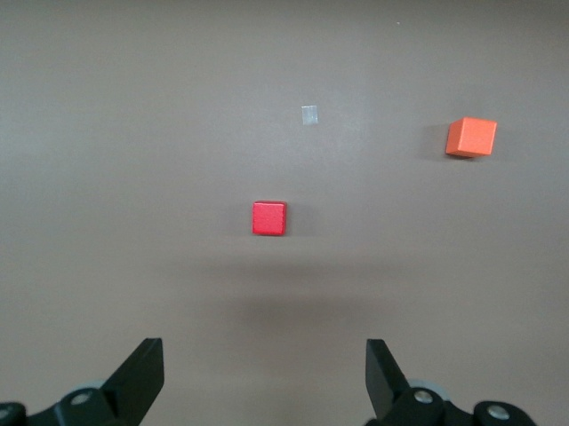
What is the separation between the fingertips and the red block near (x=269, y=213), in cm? Distance from the claw tips to the red block near (x=269, y=213) is estimated at 36.8 centimeters.
